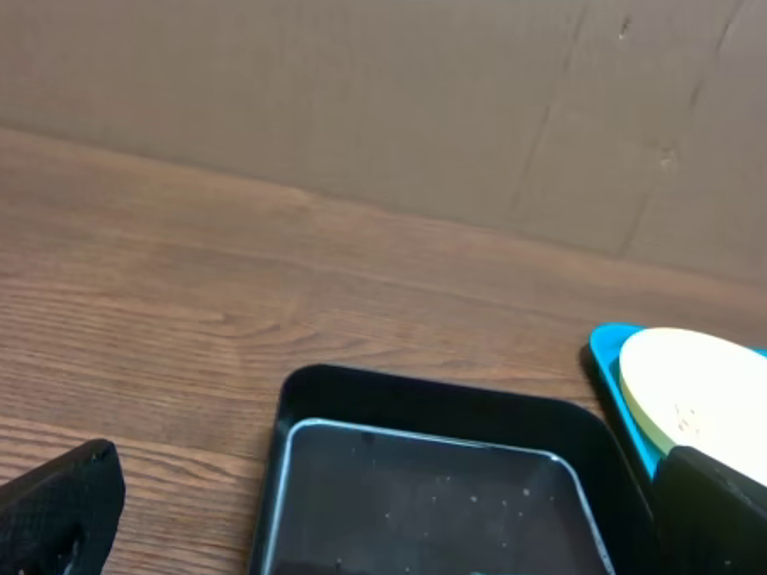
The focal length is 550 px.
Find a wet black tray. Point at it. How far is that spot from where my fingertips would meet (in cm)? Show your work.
Where the fingertips would meet: pixel (385, 471), depth ≈ 9.5 cm
Wet black tray: pixel (440, 480), depth ≈ 30.3 cm
Ahead = object depth - fingertip depth = 30.3 - 9.5 = 20.8 cm
Right of the fingertips ≈ 2.8 cm
Down from the fingertips ≈ 7.9 cm
Total distance = √(ahead² + right² + down²) = √(20.8² + 2.8² + 7.9²) = 22.4 cm
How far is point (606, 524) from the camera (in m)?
0.29
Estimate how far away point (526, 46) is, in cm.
53.9
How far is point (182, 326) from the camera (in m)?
0.37
